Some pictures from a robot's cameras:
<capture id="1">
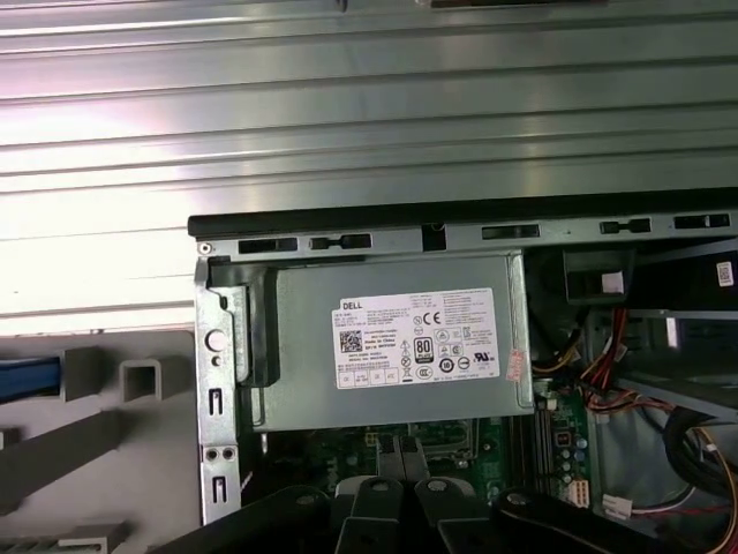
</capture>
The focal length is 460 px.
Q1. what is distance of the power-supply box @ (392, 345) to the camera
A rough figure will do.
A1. approx. 216 mm

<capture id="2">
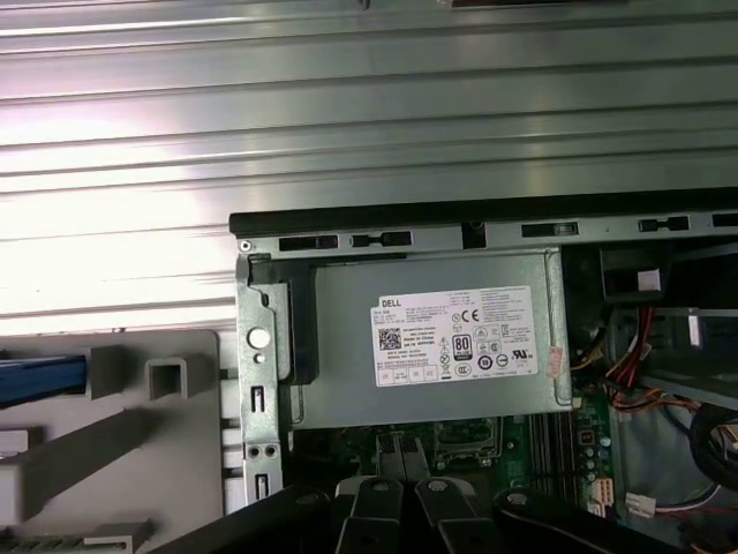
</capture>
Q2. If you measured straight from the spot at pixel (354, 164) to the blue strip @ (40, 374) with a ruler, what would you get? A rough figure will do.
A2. approx. 269 mm

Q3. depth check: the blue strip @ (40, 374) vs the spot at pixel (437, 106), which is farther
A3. the spot at pixel (437, 106)

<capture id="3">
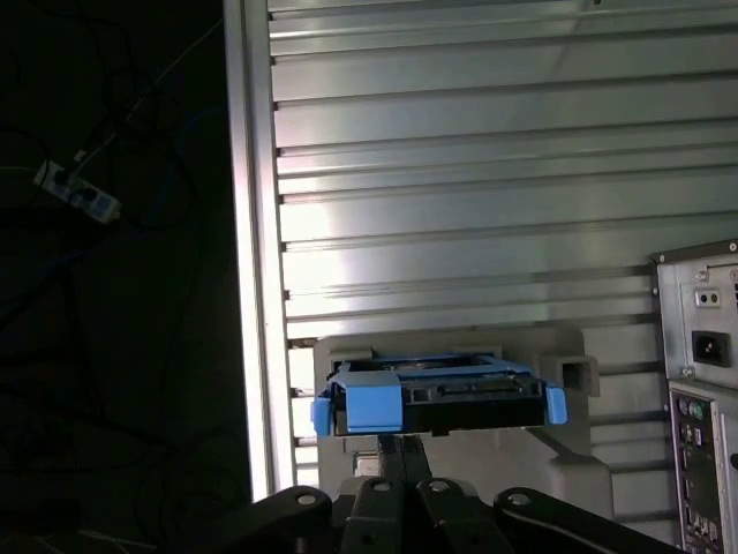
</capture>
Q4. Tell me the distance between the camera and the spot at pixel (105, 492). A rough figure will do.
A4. approx. 1182 mm

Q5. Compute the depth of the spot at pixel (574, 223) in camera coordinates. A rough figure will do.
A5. approx. 377 mm

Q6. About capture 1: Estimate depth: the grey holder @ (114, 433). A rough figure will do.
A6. approx. 357 mm

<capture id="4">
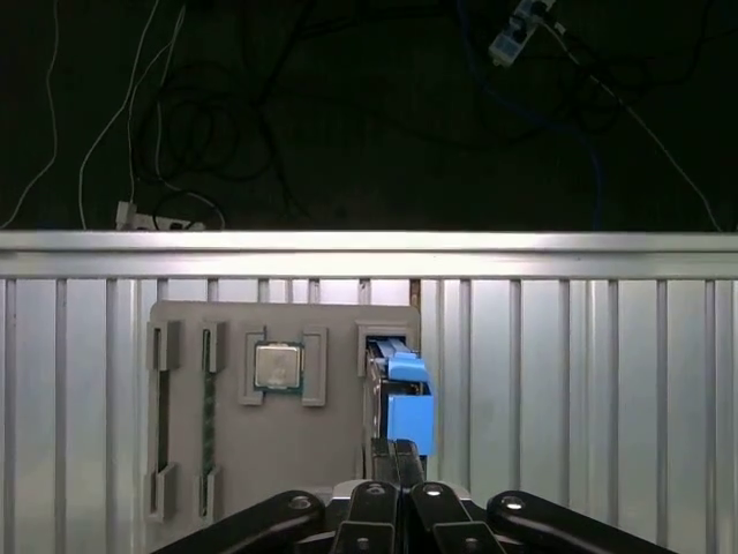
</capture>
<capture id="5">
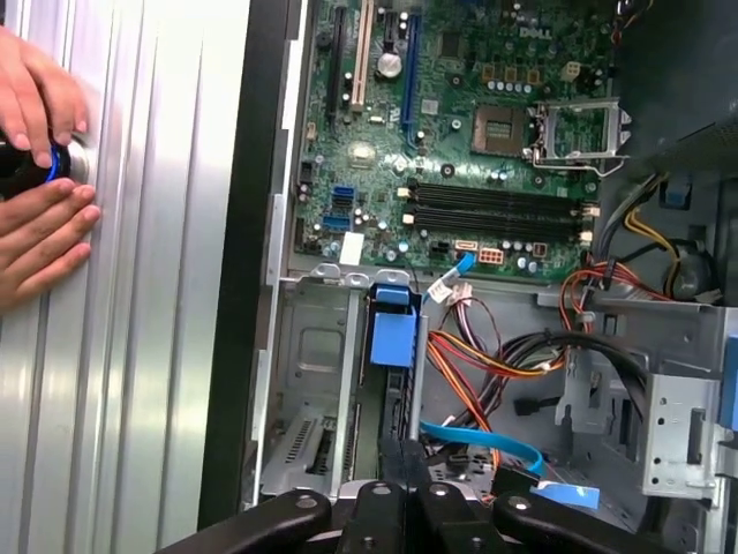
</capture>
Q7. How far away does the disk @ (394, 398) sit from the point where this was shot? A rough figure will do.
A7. approx. 236 mm

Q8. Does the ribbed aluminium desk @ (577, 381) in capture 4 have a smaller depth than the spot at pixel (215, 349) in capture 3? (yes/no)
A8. yes

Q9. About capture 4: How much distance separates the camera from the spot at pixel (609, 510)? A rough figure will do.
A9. approx. 362 mm

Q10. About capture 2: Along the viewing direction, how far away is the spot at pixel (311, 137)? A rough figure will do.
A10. approx. 384 mm

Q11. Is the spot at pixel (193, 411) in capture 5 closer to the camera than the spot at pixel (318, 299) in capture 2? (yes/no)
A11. no

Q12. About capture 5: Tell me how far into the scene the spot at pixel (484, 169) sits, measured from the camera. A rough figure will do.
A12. approx. 372 mm

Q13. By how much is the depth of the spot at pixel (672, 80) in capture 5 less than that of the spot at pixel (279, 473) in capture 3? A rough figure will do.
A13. 70 mm

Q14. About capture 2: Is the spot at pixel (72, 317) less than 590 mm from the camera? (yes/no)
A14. yes

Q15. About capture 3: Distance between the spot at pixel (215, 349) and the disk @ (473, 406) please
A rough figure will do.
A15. approx. 1087 mm

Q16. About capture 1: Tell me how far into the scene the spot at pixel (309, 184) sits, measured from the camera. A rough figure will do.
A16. approx. 382 mm

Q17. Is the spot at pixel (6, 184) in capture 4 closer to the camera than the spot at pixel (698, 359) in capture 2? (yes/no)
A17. no

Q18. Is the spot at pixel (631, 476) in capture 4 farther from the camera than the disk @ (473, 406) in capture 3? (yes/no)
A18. yes

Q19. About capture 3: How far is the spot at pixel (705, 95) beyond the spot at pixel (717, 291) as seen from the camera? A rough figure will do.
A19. approx. 62 mm

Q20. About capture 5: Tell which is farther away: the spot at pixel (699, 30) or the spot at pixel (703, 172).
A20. the spot at pixel (703, 172)

